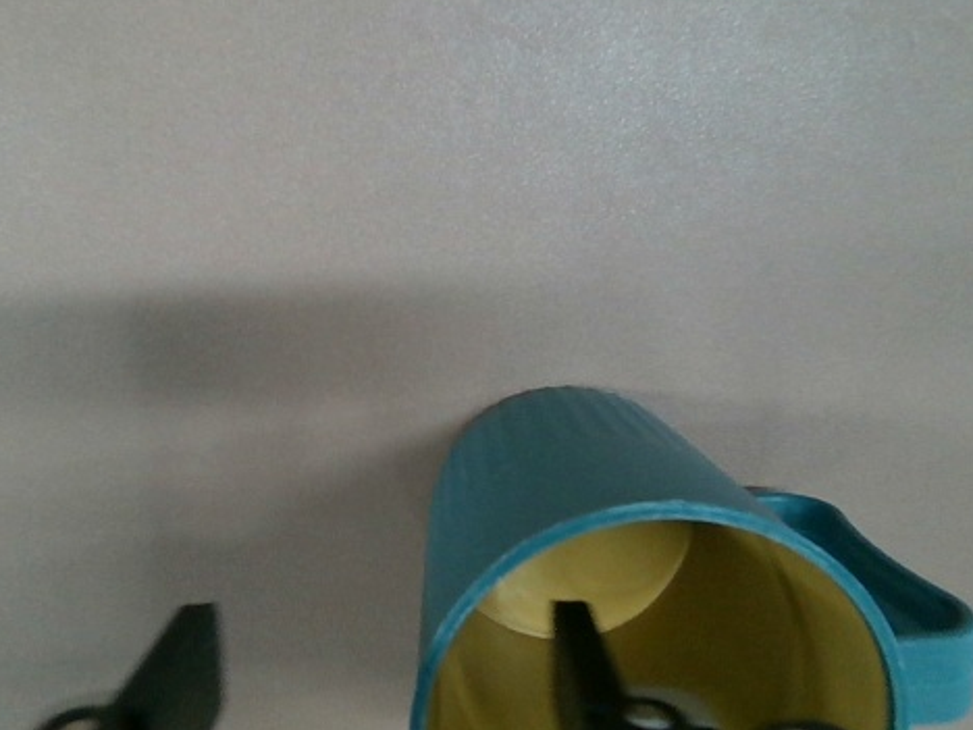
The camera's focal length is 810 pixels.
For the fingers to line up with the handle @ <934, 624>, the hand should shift 10.1 cm right.
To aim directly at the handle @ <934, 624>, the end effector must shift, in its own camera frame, up.
